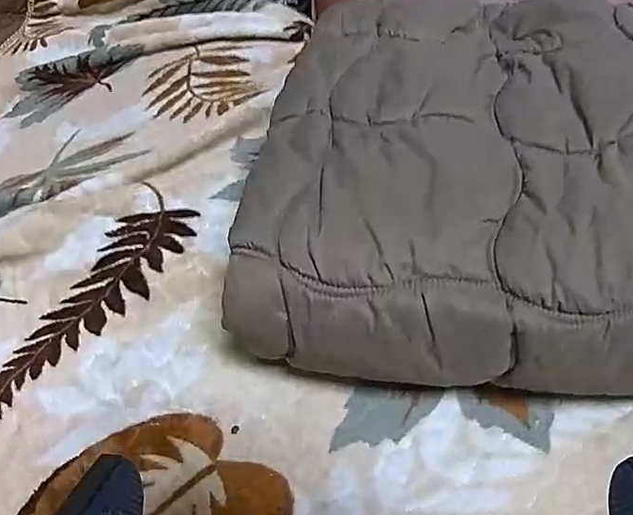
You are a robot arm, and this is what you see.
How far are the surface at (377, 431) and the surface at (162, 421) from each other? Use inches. 4.4
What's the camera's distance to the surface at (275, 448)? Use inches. 10.8
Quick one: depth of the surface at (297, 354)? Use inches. 10.5
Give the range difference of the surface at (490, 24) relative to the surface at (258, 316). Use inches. 4.2
